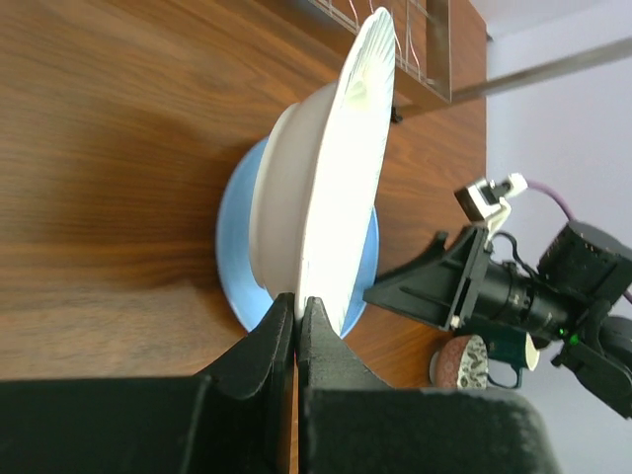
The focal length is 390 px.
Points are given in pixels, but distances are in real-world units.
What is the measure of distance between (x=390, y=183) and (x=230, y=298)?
0.934 feet

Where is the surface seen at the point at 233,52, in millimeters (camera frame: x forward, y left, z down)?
(313, 73, -154)

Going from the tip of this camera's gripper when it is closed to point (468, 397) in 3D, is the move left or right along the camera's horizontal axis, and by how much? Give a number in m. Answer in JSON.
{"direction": "right", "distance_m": 0.021}

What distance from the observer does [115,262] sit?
9.63 inches

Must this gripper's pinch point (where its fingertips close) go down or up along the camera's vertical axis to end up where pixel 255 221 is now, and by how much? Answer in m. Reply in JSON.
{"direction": "up", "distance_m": 0.032}

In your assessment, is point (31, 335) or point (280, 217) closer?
point (280, 217)

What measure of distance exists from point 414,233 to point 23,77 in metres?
0.44

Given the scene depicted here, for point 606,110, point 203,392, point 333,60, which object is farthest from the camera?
point 606,110

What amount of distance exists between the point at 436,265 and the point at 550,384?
1.785ft

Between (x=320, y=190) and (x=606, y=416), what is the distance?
793 millimetres

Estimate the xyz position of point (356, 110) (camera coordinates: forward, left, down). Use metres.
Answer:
(0.213, -0.019, -0.072)

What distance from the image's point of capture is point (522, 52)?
2.561 ft

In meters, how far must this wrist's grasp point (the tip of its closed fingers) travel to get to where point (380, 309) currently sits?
0.34

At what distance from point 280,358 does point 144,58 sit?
0.26m

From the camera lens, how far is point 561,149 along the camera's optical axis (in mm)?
722

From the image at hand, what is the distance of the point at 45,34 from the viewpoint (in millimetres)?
218

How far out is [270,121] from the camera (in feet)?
1.12

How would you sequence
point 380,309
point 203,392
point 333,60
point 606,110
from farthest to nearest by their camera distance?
point 606,110, point 380,309, point 333,60, point 203,392

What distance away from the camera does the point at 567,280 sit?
0.34 meters

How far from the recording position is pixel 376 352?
463mm

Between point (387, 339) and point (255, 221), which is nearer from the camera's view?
point (255, 221)

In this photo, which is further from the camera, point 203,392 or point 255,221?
point 255,221

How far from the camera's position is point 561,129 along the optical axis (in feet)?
2.38

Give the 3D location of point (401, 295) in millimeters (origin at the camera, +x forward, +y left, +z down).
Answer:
(356, -73, 51)

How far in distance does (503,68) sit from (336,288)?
0.79 metres

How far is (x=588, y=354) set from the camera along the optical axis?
0.34 m

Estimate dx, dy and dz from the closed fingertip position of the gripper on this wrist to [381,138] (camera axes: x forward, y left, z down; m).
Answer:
(0.094, -0.046, -0.088)
